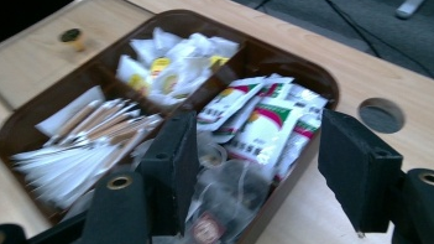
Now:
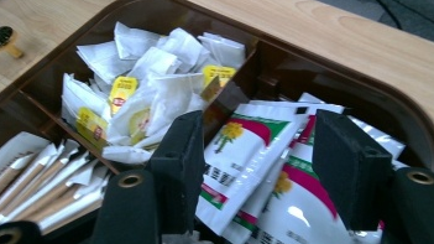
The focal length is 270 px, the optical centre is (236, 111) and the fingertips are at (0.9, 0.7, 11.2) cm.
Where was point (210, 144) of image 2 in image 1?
[212, 100]
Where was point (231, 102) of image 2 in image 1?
[227, 78]
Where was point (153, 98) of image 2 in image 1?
[180, 69]
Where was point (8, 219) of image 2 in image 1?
[87, 133]
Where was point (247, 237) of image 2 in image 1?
[229, 139]
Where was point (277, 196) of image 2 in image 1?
[249, 123]
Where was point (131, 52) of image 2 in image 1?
[164, 46]
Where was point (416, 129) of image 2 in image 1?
[333, 92]
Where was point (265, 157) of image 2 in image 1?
[242, 99]
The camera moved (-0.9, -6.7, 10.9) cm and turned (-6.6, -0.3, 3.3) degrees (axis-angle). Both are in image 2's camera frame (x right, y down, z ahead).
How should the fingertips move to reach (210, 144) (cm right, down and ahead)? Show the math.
In image 1: (212, 100)
Lens distortion: small
Without the rotation = (212, 100) rotated by (6.6, 0.3, -3.3) degrees = (212, 70)
Parallax in y = 70 - 144 = -74 px
Pixels from centre = 70 - 111 = -41 px
Depth = (focal length × move down - pixels from centre × move ahead) / parallax = (270 × (-6.7) - (-41) × 10.9) / (-74) = (-1809 - (-446.9)) / (-74) = -1362.1 / (-74) = 18.4 cm
Right of the camera = (x - centre x) × depth / focal length = (210 - 236) × 18.4 / 270 = -1.8 cm
Down from the camera = (y - centre y) × depth / focal length = (144 - 111) × 18.4 / 270 = 2.2 cm
Offset = (right, down, depth) - fingertips = (-1.8, 2.2, 18.4) - (0.9, 0.7, 11.2) = (-2.7, 1.5, 7.2) cm
Would the fingertips close on that exact spot? no
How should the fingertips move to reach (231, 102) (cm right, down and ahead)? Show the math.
In image 1: (227, 78)
Lens distortion: small
Without the rotation = (227, 78) rotated by (6.6, 0.3, -3.3) degrees = (225, 46)
Parallax in y = 46 - 102 = -56 px
Pixels from centre = 46 - 111 = -65 px
Depth = (focal length × move down - pixels from centre × move ahead) / parallax = (270 × (-6.7) - (-65) × 10.9) / (-56) = (-1809 - (-708.5)) / (-56) = -1100.5 / (-56) = 19.7 cm
Right of the camera = (x - centre x) × depth / focal length = (231 - 236) × 19.7 / 270 = -0.4 cm
Down from the camera = (y - centre y) × depth / focal length = (102 - 111) × 19.7 / 270 = -0.7 cm
Offset = (right, down, depth) - fingertips = (-0.4, -0.7, 19.7) - (0.9, 0.7, 11.2) = (-1.3, -1.4, 8.5) cm
Would the fingertips close on that exact spot? no
